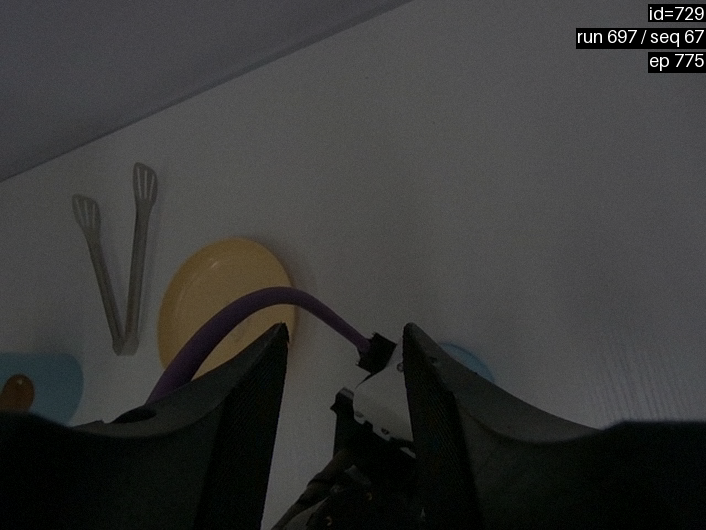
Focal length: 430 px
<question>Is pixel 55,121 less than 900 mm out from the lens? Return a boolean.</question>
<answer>True</answer>
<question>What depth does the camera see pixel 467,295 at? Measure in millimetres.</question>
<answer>430 mm.</answer>
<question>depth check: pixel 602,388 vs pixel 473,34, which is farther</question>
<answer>Pixel 473,34.</answer>
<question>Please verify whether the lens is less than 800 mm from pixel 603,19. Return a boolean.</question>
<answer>True</answer>
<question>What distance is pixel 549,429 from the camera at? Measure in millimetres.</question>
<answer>65 mm.</answer>
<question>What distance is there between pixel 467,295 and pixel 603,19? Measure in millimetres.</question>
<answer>319 mm.</answer>
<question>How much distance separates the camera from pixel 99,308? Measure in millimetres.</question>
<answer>630 mm.</answer>
